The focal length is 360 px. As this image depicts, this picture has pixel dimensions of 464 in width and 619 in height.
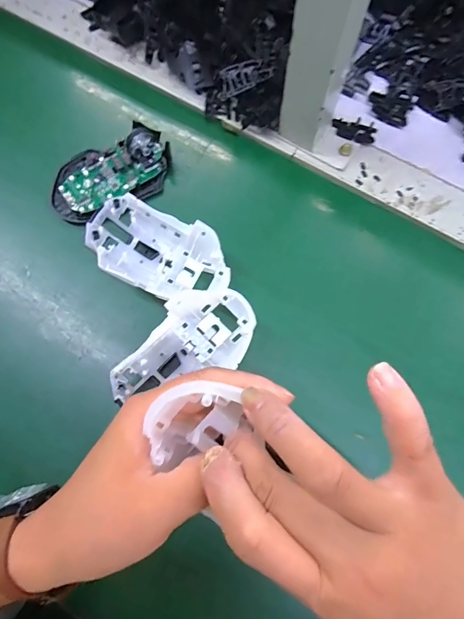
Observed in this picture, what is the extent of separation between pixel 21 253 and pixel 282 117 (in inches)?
10.28

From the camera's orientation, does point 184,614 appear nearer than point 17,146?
Yes

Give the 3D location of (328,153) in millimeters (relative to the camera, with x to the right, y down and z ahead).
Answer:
(90, -146, 349)

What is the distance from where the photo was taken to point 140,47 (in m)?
0.384

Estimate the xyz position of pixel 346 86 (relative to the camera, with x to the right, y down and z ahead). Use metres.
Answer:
(0.113, -0.219, 0.369)

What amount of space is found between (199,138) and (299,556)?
34.9cm

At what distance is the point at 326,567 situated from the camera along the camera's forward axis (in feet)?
0.404

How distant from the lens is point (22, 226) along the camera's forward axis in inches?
12.71

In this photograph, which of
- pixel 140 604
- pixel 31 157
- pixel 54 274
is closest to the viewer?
pixel 140 604

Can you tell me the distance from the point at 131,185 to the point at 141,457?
0.254 meters

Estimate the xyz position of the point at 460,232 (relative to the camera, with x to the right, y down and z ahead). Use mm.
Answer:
(200, -67, 323)

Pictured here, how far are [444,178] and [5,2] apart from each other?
0.507m

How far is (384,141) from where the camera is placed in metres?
0.356

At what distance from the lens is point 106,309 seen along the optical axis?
30.0 centimetres

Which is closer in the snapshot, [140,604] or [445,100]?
[140,604]

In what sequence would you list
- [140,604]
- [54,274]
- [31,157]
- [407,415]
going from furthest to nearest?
[31,157]
[54,274]
[140,604]
[407,415]

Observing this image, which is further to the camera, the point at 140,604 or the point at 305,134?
the point at 305,134

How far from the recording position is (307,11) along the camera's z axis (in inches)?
9.84

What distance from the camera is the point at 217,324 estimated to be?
272 millimetres

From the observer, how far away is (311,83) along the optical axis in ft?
0.941

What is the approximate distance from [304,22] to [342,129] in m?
0.115

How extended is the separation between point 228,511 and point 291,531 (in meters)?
0.024

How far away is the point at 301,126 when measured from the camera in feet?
1.066
